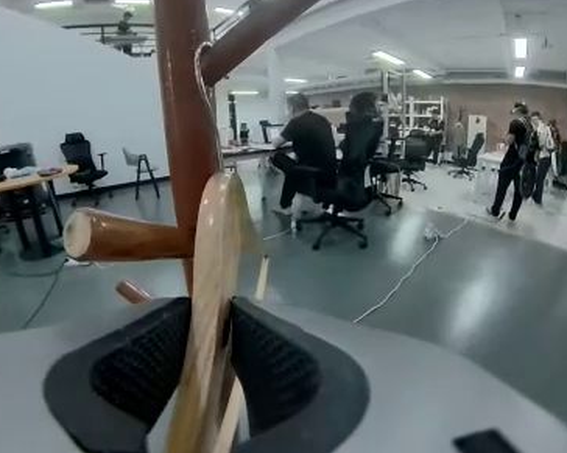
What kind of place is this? A large open office or workshop
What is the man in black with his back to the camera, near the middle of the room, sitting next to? A black office chair
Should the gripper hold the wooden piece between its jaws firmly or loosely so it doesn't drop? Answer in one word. Firmly
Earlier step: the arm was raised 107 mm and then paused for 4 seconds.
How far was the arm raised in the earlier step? 107 mm
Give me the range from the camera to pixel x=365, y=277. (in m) It's about 1.74 metres away.
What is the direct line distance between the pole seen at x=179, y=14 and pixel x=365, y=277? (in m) About 1.84 metres, straight-line.
